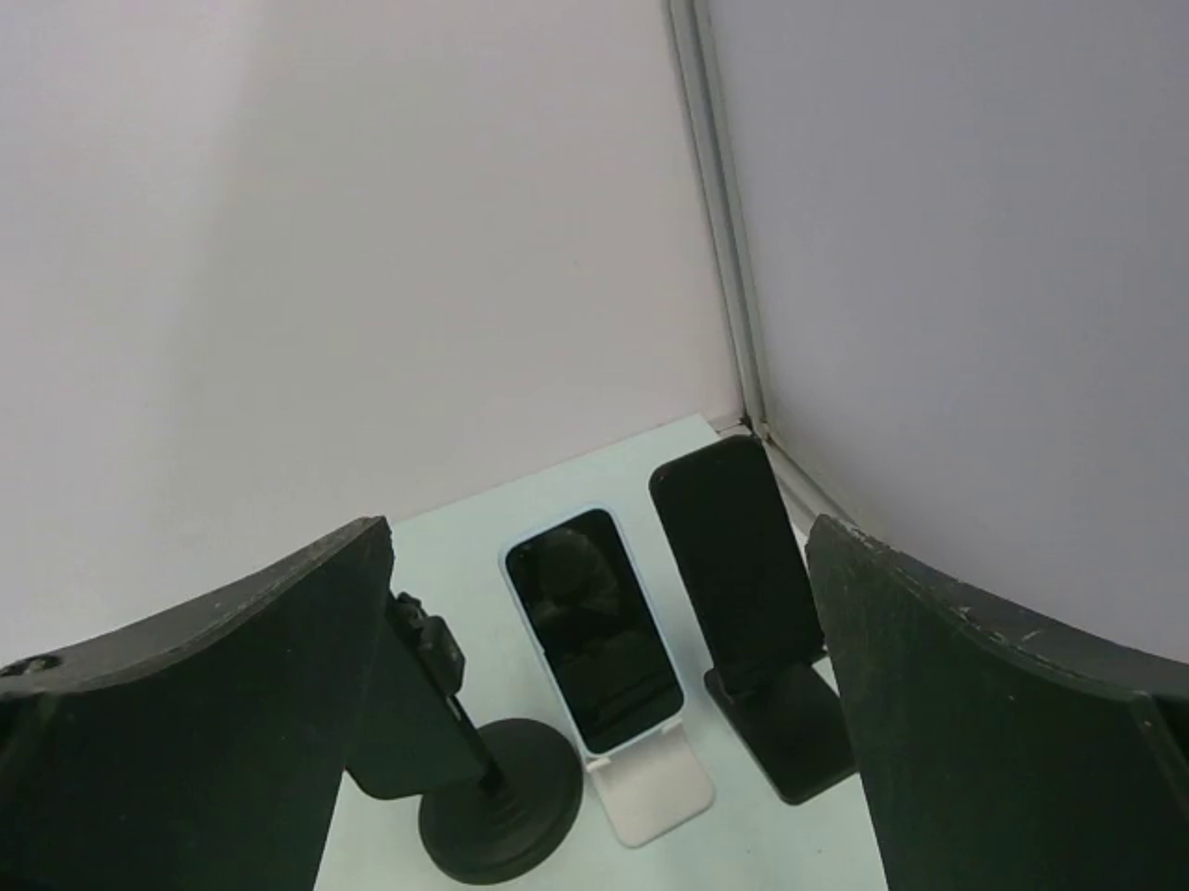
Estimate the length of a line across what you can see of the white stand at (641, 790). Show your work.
Real size ~ 6.7 cm
Opposite edges: (605, 809), (699, 761)
Size in pixels = sqrt((699 - 605)**2 + (809 - 761)**2) = 106 px
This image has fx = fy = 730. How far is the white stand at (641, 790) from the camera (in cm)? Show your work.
Depth = focal length * real size / size in pixels = 730 * 6.7 / 106 = 46.1 cm
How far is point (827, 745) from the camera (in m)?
0.451
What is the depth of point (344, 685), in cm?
12.4
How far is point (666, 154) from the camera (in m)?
0.708
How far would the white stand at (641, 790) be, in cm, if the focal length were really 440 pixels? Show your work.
Depth = focal length * real size / size in pixels = 440 * 6.7 / 106 = 27.8 cm
